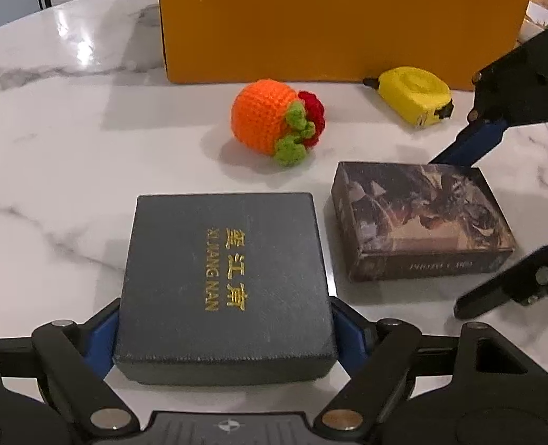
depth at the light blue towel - light blue towel not visible
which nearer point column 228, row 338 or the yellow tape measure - point column 228, row 338
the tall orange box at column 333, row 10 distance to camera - 9.4in
